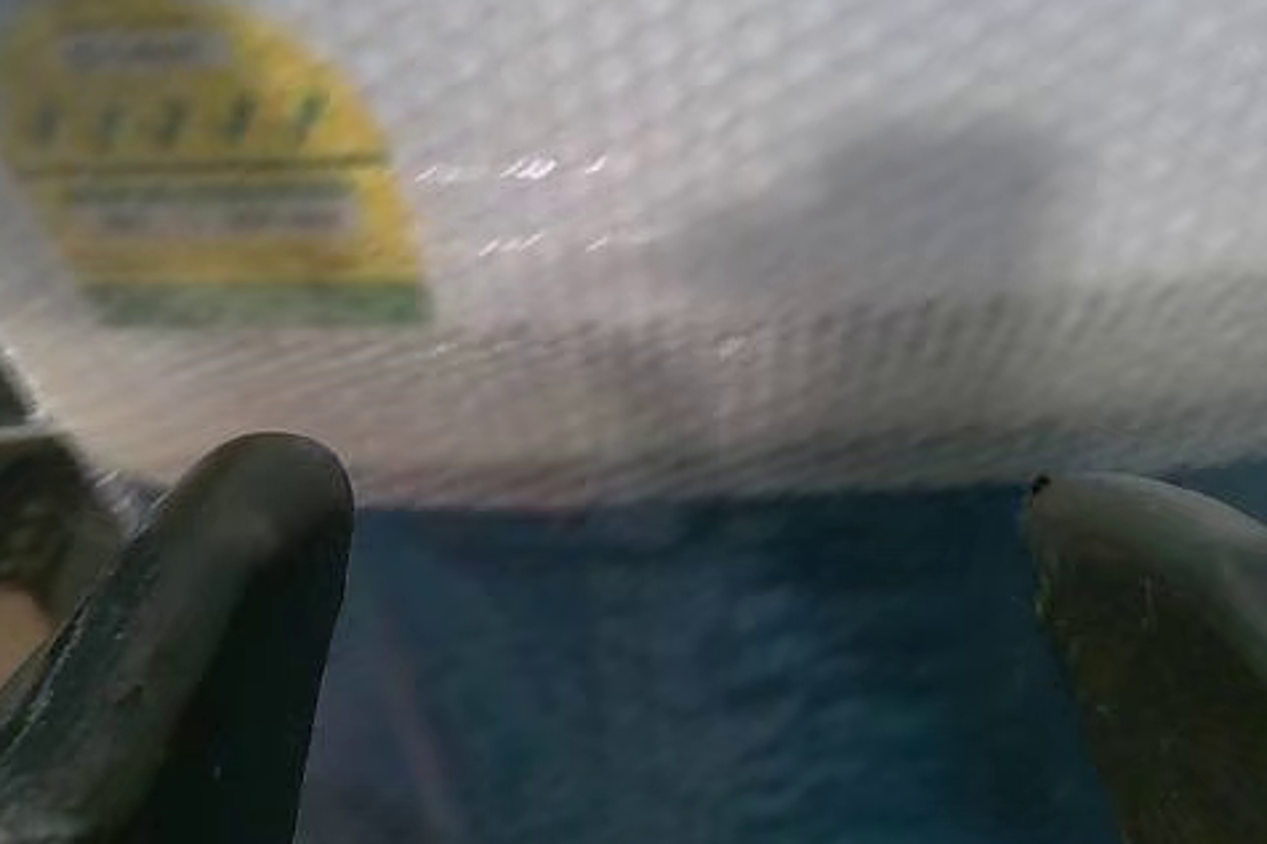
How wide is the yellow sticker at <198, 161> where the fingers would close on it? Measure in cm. 7.8 centimetres
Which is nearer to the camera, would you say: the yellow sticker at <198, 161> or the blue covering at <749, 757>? the yellow sticker
